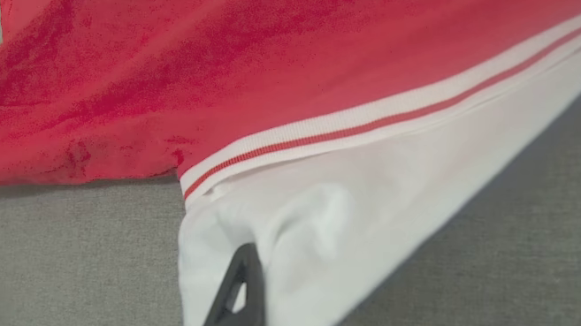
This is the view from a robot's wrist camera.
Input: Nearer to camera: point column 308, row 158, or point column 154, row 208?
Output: point column 308, row 158
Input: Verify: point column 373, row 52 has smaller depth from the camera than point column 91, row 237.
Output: yes
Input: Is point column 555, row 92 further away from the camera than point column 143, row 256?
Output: no
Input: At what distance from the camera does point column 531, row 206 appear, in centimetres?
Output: 13.1 cm
